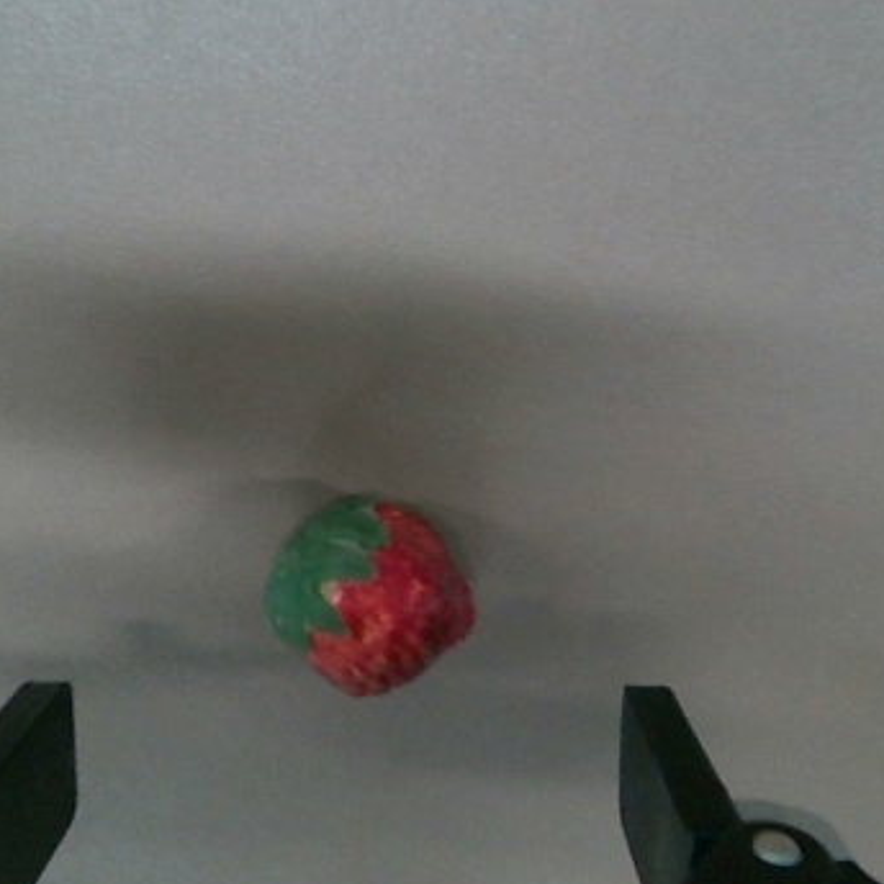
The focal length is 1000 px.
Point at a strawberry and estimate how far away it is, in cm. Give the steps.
Location: (366, 589)
Endpoints: (306, 520), (425, 668)
Apparent size = √((425 - 306)² + (668 - 520)²) = 190 px
True size ≈ 3.1 cm
Depth = focal length · true size / apparent size = 1000 · 3.1 / 190 = 16.3 cm
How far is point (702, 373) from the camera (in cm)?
18.1
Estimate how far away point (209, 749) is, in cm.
18.6
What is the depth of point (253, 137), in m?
0.162
